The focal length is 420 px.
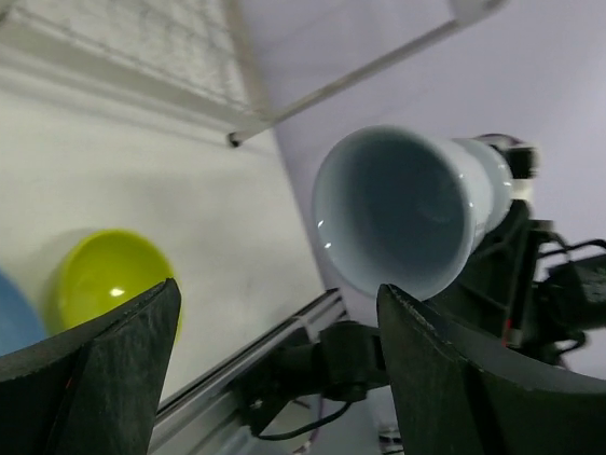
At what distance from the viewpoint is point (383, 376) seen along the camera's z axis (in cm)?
47.2

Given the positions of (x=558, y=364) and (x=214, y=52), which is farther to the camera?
(x=214, y=52)

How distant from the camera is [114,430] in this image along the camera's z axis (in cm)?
9.6

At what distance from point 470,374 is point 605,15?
2.486 feet

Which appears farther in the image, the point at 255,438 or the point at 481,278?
the point at 255,438

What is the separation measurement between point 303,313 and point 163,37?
44.8 centimetres

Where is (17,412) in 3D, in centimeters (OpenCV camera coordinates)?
(-4.4, 2.8, 6.2)

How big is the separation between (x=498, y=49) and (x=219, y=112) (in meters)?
0.463

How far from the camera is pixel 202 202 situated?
53.1cm

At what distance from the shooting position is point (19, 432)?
63mm

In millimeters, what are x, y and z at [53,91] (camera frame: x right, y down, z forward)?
(-230, -126, 384)

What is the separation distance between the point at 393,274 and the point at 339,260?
29 millimetres

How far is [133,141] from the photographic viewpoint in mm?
454

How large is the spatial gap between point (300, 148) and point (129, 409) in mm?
749

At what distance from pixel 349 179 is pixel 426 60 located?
23.21 inches

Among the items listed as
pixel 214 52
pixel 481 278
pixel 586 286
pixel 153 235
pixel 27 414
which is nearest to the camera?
pixel 27 414

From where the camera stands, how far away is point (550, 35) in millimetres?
650

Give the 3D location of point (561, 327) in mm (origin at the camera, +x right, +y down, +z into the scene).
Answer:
(207, 80, 338)

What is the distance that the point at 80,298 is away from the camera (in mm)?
329

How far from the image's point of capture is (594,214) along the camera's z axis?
2.129 ft

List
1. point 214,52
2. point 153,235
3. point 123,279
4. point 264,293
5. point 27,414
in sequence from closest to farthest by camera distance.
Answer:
point 27,414 < point 123,279 < point 153,235 < point 264,293 < point 214,52

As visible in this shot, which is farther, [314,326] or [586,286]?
[314,326]

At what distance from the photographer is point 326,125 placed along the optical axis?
0.801 meters
